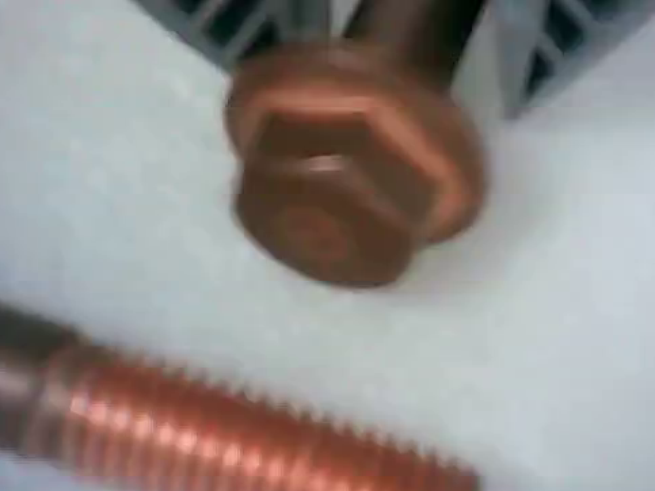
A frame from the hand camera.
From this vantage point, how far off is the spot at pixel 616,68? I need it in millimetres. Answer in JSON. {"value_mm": 118}
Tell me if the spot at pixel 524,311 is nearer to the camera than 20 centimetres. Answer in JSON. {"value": true}
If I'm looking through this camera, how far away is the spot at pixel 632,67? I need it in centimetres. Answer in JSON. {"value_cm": 11.8}
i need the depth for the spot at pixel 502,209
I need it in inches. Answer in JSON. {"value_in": 5.1}
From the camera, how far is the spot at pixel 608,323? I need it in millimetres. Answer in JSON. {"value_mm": 145}
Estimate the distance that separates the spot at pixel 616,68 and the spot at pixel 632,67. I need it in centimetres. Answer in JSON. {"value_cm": 0.3}
